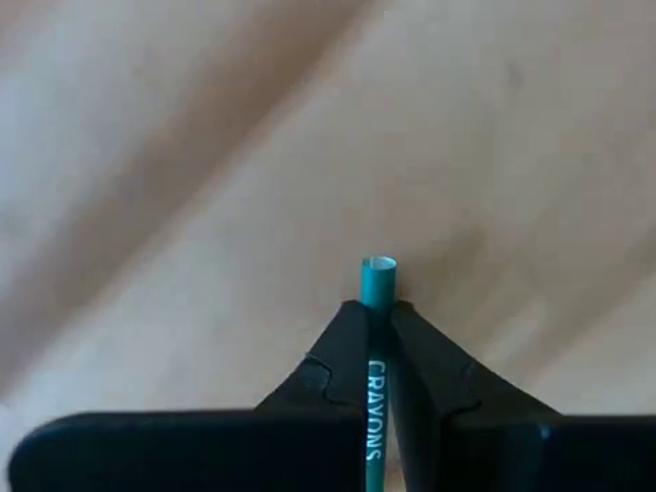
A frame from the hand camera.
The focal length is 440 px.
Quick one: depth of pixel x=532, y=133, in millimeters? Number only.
103
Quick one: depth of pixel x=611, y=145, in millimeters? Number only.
106
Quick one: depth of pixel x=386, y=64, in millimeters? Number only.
95
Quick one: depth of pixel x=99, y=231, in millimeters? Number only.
101
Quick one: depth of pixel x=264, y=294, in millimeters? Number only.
110
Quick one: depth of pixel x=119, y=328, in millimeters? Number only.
109
